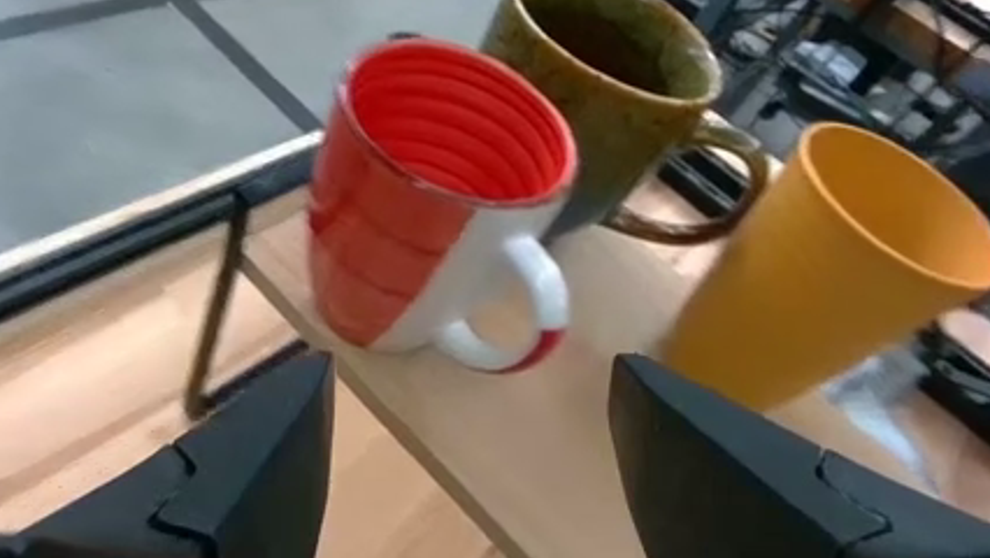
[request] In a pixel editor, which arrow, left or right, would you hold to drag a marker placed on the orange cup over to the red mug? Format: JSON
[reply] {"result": "left"}
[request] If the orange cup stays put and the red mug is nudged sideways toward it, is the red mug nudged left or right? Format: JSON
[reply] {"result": "right"}
